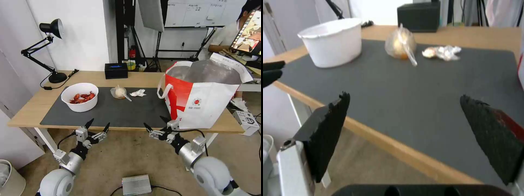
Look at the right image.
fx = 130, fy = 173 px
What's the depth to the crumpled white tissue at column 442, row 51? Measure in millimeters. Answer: I'd say 429mm.
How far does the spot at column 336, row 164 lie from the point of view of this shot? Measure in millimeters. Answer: Its depth is about 1123mm.
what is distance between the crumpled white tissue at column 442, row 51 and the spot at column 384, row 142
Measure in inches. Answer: Somewhere around 12.1in.
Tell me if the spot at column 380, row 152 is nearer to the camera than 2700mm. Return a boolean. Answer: True
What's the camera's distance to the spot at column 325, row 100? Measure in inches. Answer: Around 13.8in.
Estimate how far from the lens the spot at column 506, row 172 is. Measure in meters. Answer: Looks like 0.076m.
